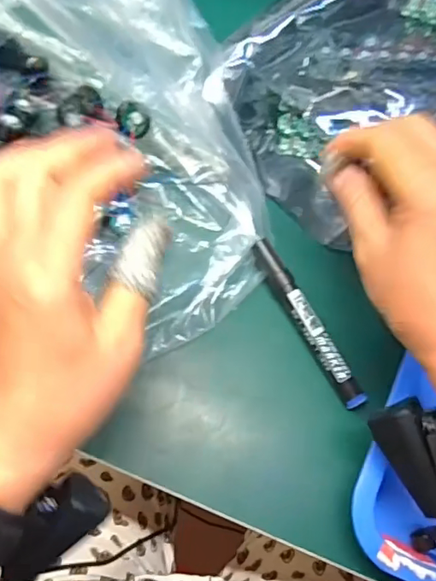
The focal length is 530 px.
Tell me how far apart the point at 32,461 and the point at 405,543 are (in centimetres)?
26.3

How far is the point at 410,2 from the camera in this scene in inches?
17.44

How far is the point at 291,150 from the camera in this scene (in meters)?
0.429

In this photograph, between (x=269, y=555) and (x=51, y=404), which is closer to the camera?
(x=51, y=404)

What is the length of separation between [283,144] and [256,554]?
0.416 metres

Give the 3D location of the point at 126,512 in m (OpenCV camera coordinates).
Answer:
(-0.099, 0.236, 0.525)

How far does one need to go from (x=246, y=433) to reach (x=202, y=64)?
25.1cm

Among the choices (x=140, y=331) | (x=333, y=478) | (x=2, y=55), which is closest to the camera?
(x=140, y=331)

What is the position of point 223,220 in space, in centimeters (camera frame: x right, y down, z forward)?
(0.4, -4.4, 39.9)

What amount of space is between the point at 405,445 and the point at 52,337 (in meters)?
0.204

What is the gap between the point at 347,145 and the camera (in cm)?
30.7

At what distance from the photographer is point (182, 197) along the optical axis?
0.403 meters

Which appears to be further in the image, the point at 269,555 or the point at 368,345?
the point at 269,555

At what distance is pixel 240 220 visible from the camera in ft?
1.300

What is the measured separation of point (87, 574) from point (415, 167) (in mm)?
427

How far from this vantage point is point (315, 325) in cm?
37.3

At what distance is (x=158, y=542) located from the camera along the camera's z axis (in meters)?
0.538

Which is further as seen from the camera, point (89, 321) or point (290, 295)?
point (290, 295)

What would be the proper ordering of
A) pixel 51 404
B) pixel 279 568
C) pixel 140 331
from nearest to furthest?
1. pixel 51 404
2. pixel 140 331
3. pixel 279 568

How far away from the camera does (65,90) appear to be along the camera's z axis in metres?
0.421

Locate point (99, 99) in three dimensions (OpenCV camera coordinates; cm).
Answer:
(-8.0, -12.1, 40.6)

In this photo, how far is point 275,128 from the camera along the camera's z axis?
0.429 m

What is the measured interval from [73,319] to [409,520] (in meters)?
0.273
